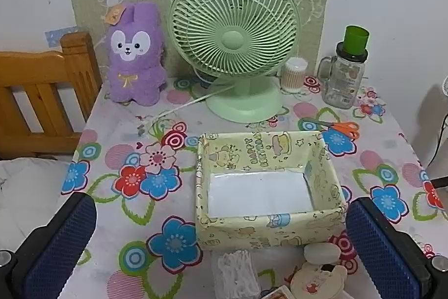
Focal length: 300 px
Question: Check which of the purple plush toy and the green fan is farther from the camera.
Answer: purple plush toy

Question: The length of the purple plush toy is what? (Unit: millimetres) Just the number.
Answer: 220

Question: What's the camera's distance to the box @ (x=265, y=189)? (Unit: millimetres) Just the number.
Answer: 487

